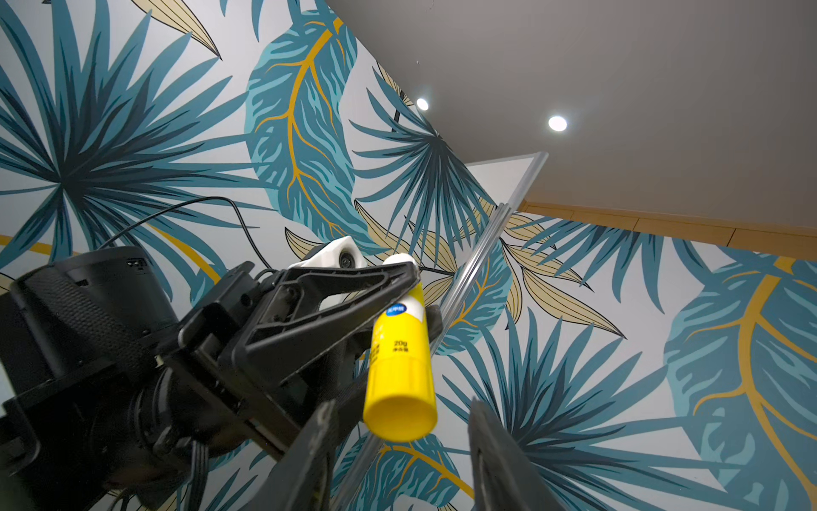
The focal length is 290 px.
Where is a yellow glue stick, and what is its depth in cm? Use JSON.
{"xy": [401, 400], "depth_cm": 9.3}
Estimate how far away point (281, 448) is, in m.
0.14
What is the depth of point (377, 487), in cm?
72.5
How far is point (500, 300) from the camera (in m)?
0.73
